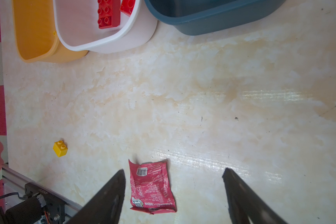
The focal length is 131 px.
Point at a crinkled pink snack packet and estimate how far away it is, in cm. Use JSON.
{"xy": [151, 188], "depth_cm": 20.7}
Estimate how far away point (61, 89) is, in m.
0.329
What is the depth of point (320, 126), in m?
0.139
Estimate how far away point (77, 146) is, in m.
0.313
